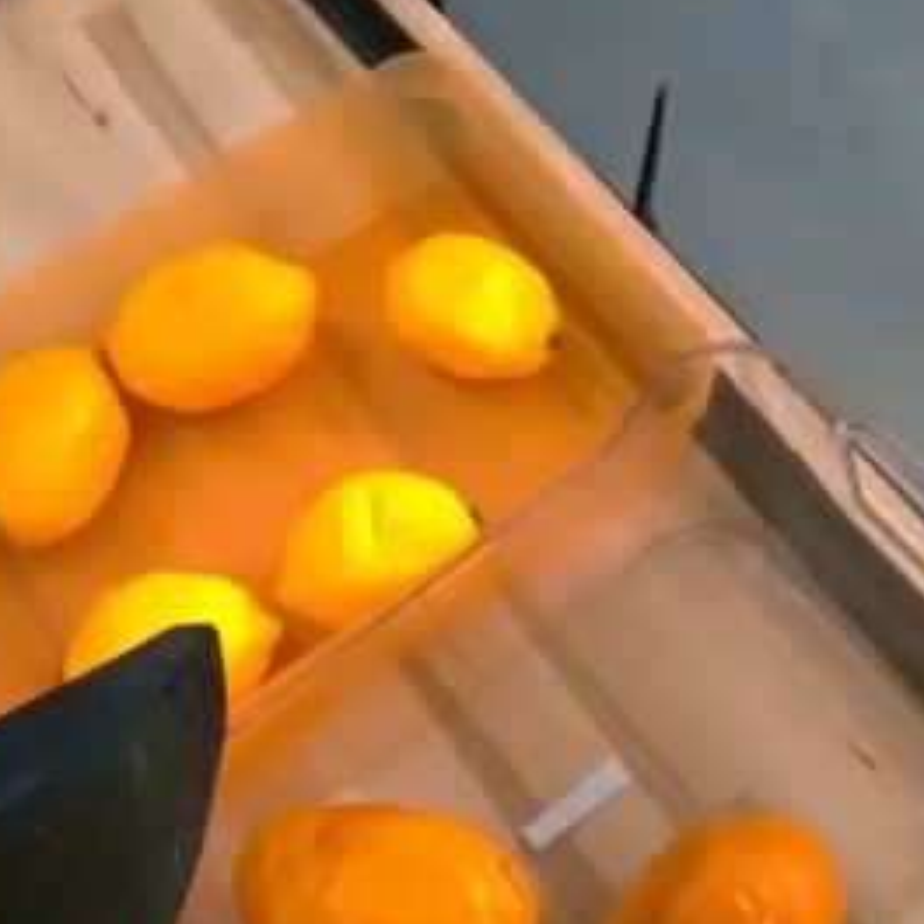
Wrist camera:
1. narrower than 6 inches, the bumpy yellow lemon near [467, 288]? Yes or no?
yes
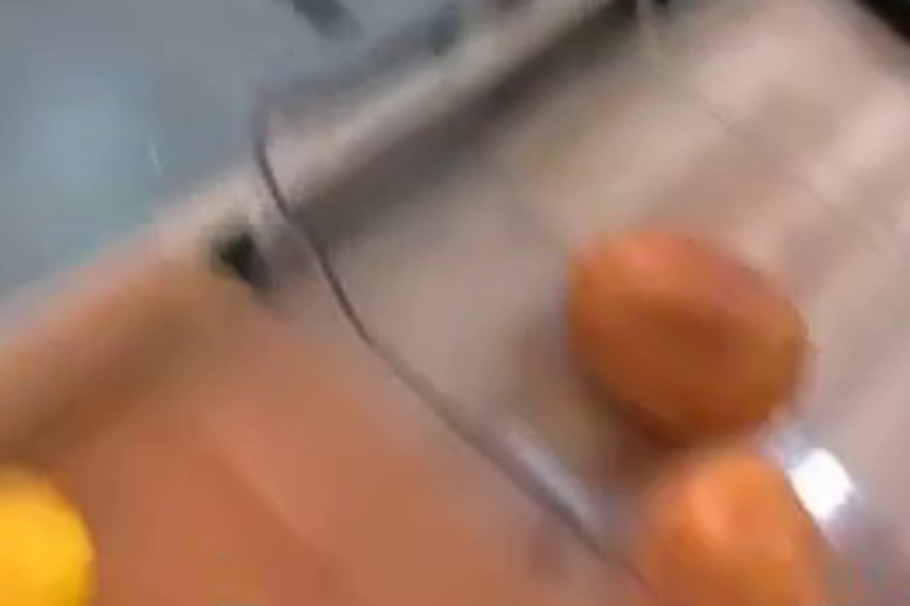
2. narrower than 5.2 inches, the smooth orange toy fruit near [687, 327]? Yes or no?
yes
